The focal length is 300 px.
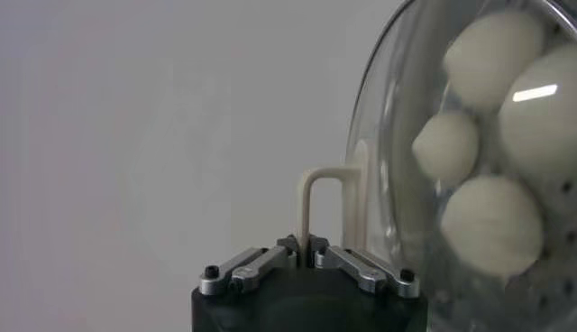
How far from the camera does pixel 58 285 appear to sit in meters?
0.570

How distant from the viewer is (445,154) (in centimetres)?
27.6

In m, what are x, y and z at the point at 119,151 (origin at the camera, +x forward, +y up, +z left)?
(0.560, 0.031, 0.324)

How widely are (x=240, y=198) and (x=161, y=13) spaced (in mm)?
376

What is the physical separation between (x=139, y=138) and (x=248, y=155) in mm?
210

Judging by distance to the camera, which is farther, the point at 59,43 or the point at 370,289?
the point at 59,43

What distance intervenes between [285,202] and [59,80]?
485mm

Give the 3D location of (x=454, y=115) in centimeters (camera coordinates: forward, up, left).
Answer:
(28.3, 5.0, -15.8)

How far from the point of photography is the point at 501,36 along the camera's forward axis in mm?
220

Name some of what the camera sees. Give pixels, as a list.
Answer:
- glass lid [397, 153]

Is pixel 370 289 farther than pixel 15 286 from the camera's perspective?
No

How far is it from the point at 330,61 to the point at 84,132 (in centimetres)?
48.4

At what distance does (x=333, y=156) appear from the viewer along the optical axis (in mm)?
555

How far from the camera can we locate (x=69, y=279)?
22.41 inches

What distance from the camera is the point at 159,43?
55.3 cm

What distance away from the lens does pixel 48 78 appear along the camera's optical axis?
21.87 inches

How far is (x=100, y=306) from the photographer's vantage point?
56.8 cm

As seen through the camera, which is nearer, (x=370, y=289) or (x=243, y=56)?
(x=370, y=289)
